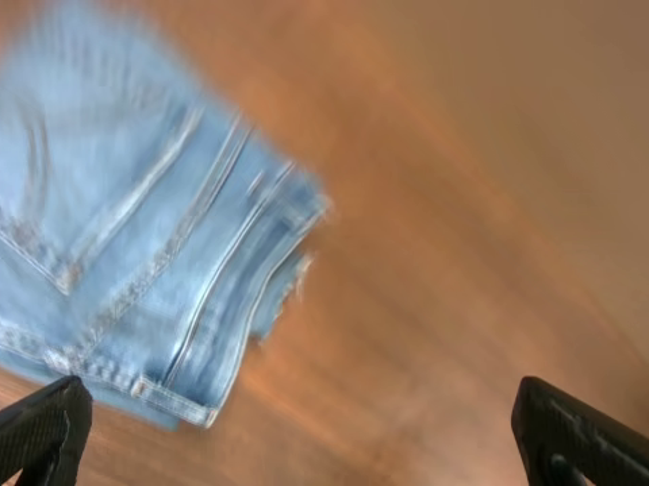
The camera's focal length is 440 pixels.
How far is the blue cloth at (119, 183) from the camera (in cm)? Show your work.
True size ≈ 25.1 cm
Edges: (7, 368), (188, 72)
Size in the image = sqrt((188 - 7)^2 + (368 - 72)^2) = 347 px
Depth = focal length * true size / size in the image = 440 * 25.1 / 347 = 31.8 cm
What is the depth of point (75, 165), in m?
0.30
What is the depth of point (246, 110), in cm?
39.8
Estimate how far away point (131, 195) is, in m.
0.31
